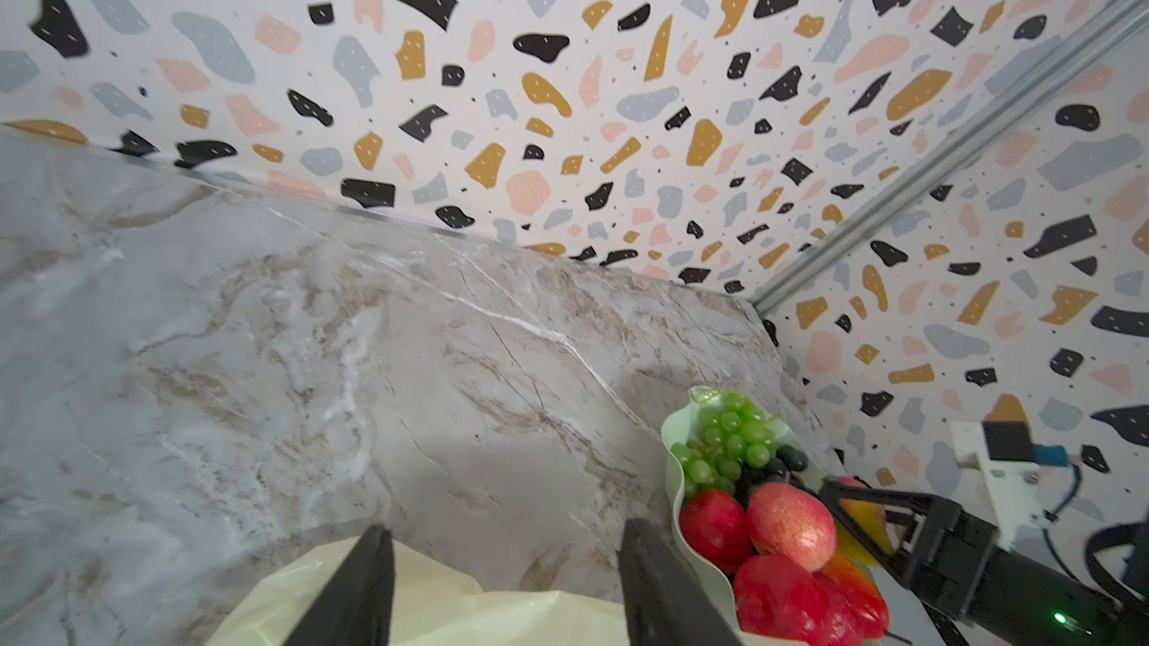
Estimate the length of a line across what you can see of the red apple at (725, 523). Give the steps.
Real size ≈ 5.2 cm
Edge pixels: (696, 552), (742, 507)
Size in pixels = √((742 − 696)² + (552 − 507)²) = 64 px
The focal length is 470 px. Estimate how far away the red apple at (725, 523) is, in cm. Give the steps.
Distance = focal length × real size / size in pixels = 470 × 5.2 / 64 = 38.2 cm
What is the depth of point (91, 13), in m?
0.326
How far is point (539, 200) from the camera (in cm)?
54.8
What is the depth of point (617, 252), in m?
0.645
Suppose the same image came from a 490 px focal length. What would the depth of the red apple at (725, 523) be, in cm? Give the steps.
Distance = focal length × real size / size in pixels = 490 × 5.2 / 64 = 39.8 cm
